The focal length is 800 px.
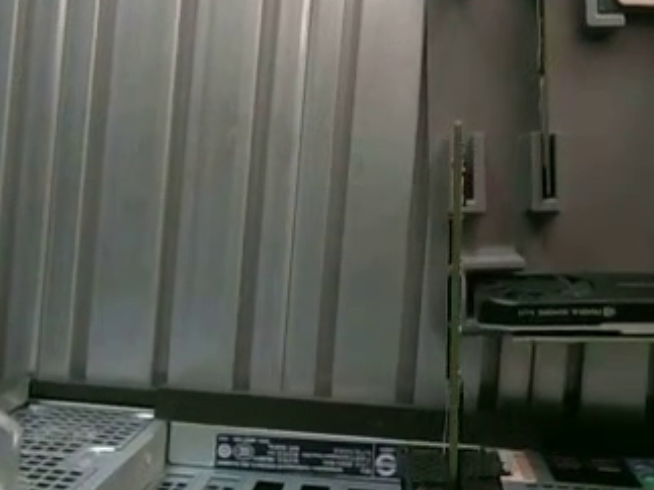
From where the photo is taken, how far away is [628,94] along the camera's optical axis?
0.357m

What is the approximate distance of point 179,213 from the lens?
395 millimetres

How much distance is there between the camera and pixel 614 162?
0.360 m

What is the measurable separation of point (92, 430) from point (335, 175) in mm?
156

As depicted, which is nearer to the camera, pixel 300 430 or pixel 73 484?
pixel 73 484

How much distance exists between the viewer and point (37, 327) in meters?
0.404

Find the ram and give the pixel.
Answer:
(454, 331)

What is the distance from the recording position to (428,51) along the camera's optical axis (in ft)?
1.214

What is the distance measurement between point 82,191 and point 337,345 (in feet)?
0.473

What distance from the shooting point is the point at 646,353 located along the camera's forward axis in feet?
1.234

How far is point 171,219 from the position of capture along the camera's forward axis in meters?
0.395

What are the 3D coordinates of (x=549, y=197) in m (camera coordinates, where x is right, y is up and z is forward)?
(0.099, 0.021, 0.347)

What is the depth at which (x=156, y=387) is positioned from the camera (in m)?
0.399

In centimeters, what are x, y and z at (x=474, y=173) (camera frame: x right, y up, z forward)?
(6.7, 3.3, 35.4)

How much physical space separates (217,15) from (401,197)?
0.414 ft

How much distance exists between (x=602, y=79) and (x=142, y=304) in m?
0.244

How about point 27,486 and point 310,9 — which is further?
point 310,9

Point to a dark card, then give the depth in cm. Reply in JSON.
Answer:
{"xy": [596, 304], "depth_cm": 29.6}

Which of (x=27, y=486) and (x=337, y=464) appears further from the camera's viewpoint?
(x=337, y=464)
